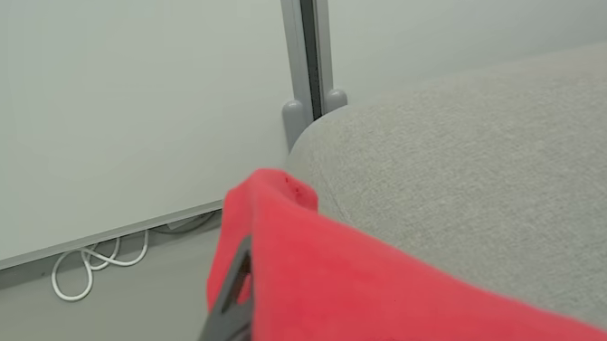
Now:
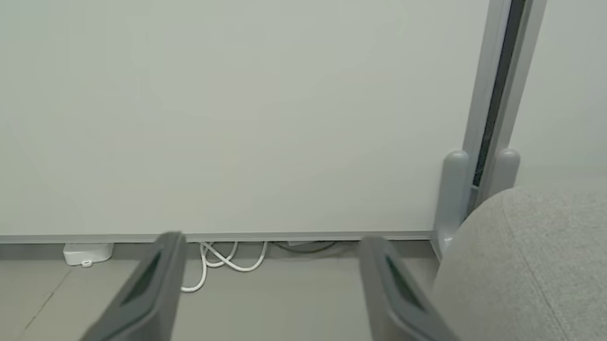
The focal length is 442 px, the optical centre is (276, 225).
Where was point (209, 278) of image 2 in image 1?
[95, 281]
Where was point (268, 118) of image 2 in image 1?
[103, 110]
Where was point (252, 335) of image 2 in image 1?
[147, 321]
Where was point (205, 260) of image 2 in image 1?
[89, 265]
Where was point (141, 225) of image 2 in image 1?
[13, 247]
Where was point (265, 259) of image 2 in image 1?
[149, 247]
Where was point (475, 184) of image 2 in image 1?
hidden
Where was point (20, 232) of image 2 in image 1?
out of view
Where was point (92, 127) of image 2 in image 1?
out of view
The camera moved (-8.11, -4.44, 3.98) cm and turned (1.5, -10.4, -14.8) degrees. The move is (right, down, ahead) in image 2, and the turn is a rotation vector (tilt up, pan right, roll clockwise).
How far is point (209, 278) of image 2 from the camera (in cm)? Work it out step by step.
In image 1: (95, 281)
Lens distortion: small
Without the rotation = (95, 281) rotated by (-1.5, 10.4, 14.8) degrees = (173, 254)
Parallax in x = 173 - 209 = -36 px
Pixels from centre = 173 - 276 = -103 px
Depth = (focal length * move right - pixels from centre * move ahead) / parallax = (442 * (-8.11) - (-103) * 3.98) / (-36) = (-3584.62 - (-409.94)) / (-36) = -3174.68 / (-36) = 88.2 cm
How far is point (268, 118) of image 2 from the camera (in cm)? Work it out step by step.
In image 1: (103, 110)
Lens distortion: small
Without the rotation = (103, 110) rotated by (-1.5, 10.4, 14.8) degrees = (221, 99)
Parallax in x = 221 - 268 = -47 px
Pixels from centre = 221 - 276 = -55 px
Depth = (focal length * move right - pixels from centre * move ahead) / parallax = (442 * (-8.11) - (-55) * 3.98) / (-47) = (-3584.62 - (-218.9)) / (-47) = -3365.72 / (-47) = 71.6 cm
